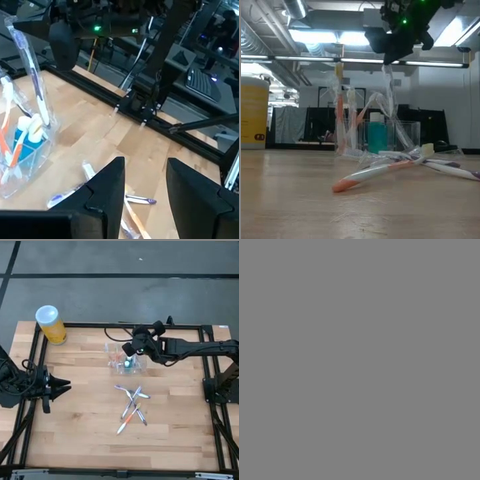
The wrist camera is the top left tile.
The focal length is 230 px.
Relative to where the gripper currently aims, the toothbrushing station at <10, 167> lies 19.4 cm left and 12.9 cm down.
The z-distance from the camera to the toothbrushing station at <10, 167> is 36.2 cm.
